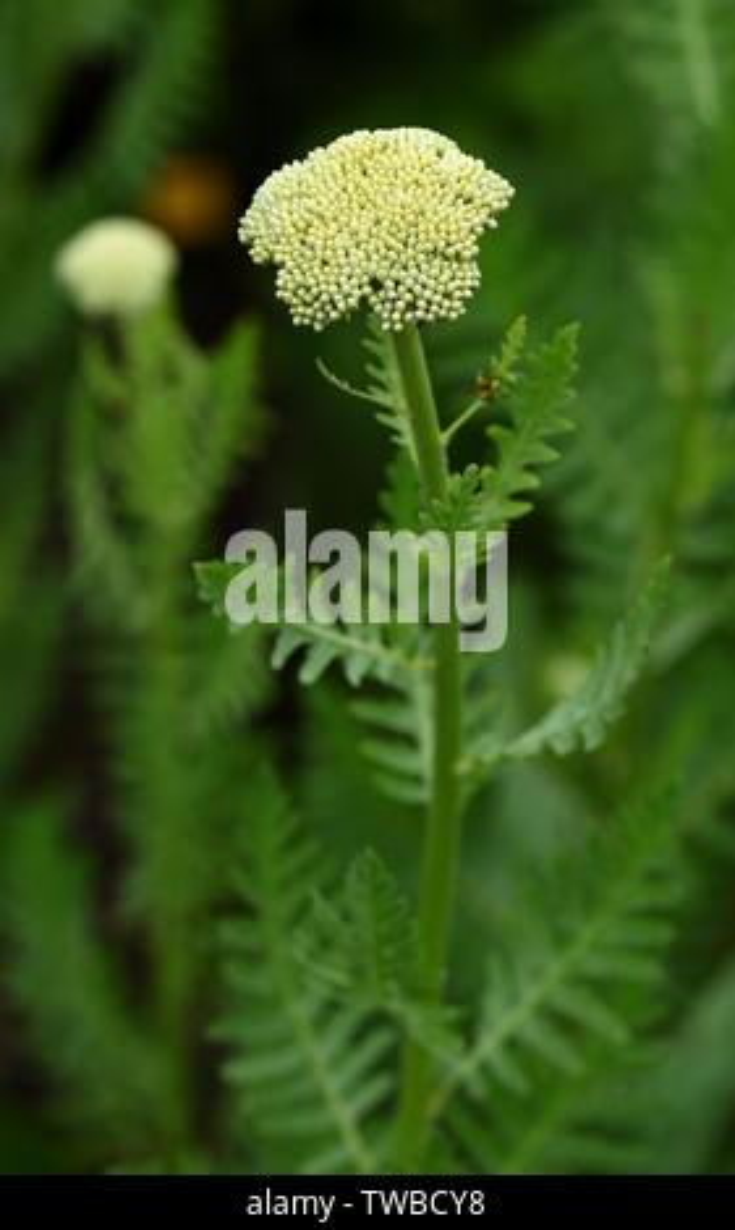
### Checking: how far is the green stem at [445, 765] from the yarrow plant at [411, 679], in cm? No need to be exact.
roughly 5 cm

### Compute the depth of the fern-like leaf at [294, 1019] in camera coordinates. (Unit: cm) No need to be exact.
It's roughly 91 cm from the lens.

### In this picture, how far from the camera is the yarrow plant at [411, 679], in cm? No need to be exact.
Its depth is about 85 cm.

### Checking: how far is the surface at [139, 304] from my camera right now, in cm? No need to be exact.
Depth: 105 cm.

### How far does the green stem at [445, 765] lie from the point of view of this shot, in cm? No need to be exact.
Looks like 81 cm.

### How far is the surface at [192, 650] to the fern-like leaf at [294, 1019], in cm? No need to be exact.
Looks like 22 cm.

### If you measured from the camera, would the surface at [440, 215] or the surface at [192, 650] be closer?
The surface at [440, 215] is nearer.

